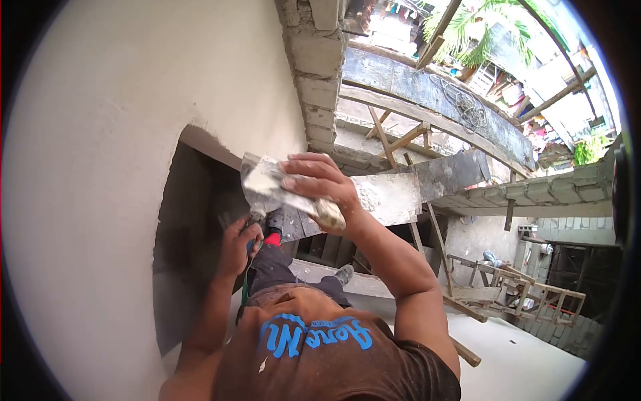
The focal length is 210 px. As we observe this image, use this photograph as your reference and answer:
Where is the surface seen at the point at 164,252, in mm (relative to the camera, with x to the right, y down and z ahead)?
(-1308, 477, 1393)

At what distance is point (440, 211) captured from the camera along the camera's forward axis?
238.0cm

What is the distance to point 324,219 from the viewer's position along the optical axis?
0.689 feet

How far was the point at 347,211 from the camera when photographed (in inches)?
10.64

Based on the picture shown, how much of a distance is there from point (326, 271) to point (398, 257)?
3.687 feet

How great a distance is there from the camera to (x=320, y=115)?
0.939 metres

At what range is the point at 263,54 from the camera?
0.350 metres

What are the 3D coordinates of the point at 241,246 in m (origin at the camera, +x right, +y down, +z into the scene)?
(-0.145, 0.097, 0.382)

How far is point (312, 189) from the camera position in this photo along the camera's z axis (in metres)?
0.234

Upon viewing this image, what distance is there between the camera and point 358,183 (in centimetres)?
140.5

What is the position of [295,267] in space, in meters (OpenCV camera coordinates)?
(-0.130, 0.476, 1.344)

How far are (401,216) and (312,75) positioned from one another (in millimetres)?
1138

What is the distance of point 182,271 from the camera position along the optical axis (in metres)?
1.631

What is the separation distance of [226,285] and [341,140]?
252.8 centimetres

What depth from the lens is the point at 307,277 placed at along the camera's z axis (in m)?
1.403
